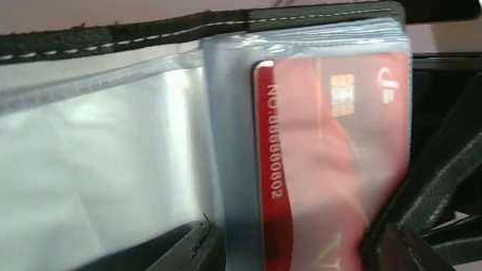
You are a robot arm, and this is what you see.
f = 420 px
The up/down offset of the red card at 332,113 from the tool axis, in the gripper frame, is 0.022 meters up.
Depth-wise, along the approach, the red card at 332,113 lies in front of the fingers by 0.024 meters.
